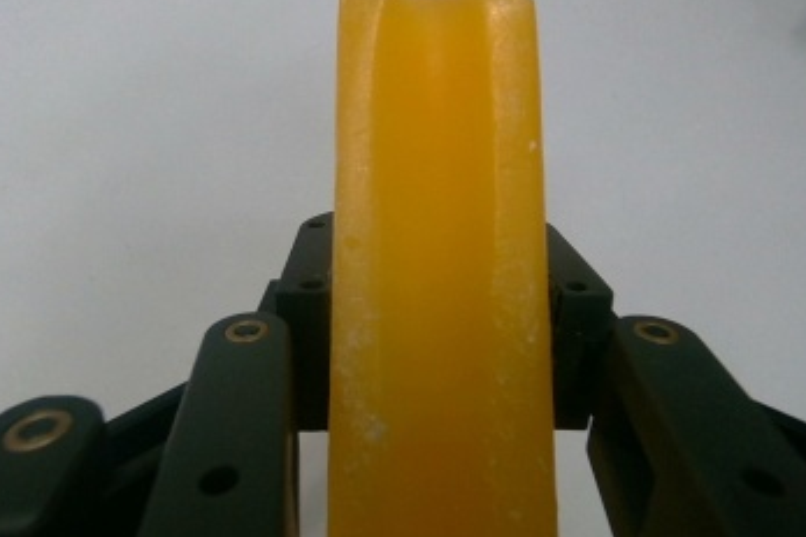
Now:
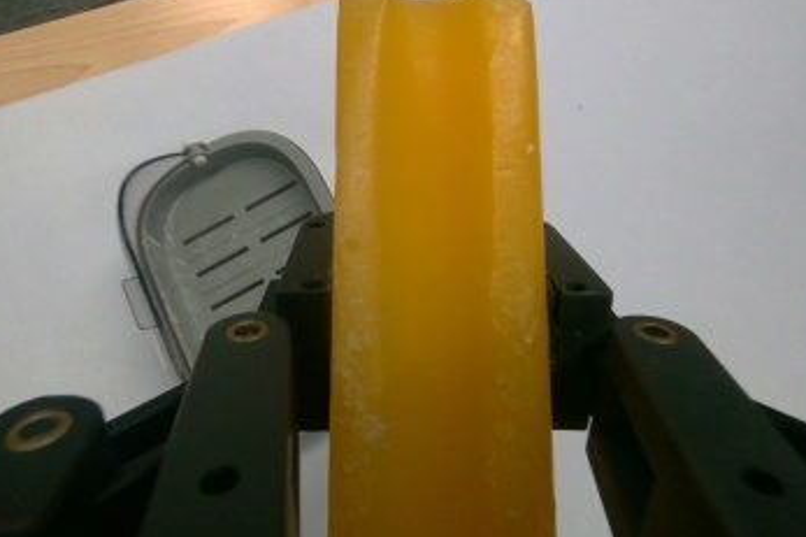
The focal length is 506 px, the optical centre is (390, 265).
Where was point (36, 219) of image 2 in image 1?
out of view
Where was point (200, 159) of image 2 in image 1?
out of view
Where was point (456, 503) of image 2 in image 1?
moved
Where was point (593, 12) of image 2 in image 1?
out of view
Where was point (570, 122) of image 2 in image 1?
out of view
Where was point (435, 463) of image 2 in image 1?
moved
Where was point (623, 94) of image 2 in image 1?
out of view
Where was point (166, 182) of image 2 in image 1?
out of view
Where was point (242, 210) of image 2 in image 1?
out of view
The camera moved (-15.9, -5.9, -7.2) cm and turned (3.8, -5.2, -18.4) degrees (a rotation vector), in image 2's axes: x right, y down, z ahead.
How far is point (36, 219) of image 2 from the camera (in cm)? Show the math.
Same point in image 1: out of view, so can't triangulate
Depth by eye ≈ 24.7 cm
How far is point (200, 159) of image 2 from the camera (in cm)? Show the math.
Same point in image 1: out of view, so can't triangulate
Depth by eye ≈ 21.5 cm
